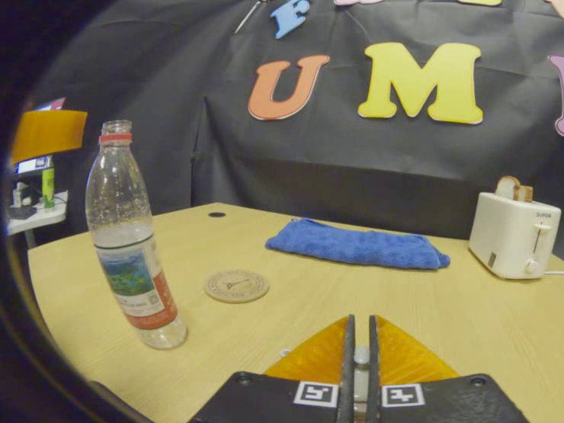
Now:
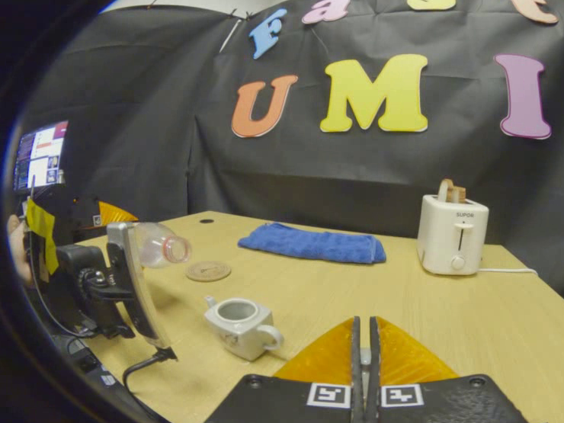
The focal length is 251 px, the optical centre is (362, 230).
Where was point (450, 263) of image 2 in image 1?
[524, 267]
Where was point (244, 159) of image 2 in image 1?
[262, 144]
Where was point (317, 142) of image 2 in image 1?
[353, 128]
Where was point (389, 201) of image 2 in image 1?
[435, 197]
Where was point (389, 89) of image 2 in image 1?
[440, 77]
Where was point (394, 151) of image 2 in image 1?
[444, 143]
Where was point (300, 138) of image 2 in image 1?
[333, 123]
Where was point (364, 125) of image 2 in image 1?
[411, 112]
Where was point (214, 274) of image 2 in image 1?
[248, 291]
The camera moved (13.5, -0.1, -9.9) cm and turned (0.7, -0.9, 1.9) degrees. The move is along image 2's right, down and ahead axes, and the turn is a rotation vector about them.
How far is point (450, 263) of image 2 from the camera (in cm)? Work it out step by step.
In image 1: (524, 267)
Lens distortion: too large to triangulate
Estimated depth: about 50.0 cm
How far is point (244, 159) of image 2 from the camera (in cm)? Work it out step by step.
In image 1: (262, 144)
Lens distortion: too large to triangulate
Estimated depth: about 100.0 cm
